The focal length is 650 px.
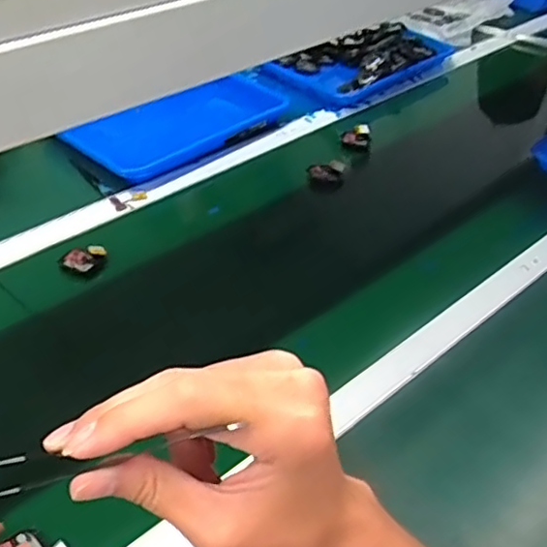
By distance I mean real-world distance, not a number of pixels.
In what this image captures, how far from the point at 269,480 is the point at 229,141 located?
85.2cm

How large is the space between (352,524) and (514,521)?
33.9cm

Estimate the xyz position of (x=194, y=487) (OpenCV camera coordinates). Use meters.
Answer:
(-0.032, 0.087, 0.255)

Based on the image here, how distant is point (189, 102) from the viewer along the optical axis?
3.716 feet

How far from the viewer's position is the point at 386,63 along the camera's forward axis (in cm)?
118.5

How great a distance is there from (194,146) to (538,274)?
1.987 ft

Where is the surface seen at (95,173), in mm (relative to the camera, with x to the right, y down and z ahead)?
(-247, -133, 939)

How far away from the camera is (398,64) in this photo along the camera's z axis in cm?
119.0

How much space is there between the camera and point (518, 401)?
2.189 ft

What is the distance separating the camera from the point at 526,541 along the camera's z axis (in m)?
0.530

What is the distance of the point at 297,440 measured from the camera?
0.239m

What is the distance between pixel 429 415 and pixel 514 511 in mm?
118

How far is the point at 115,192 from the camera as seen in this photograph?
916 millimetres

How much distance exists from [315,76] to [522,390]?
779 millimetres

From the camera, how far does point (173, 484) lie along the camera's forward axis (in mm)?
253

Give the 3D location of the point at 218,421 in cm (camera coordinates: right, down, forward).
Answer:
(-2.0, 5.4, 23.1)

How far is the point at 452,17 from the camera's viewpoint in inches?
55.91

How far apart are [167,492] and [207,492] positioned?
1.6 centimetres
